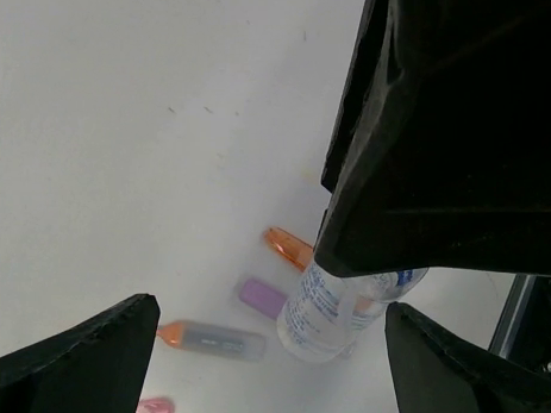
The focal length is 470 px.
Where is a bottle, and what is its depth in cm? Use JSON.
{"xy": [324, 311], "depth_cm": 17.0}
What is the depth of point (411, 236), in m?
0.107
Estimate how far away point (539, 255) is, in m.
0.097
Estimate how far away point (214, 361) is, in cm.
41.5
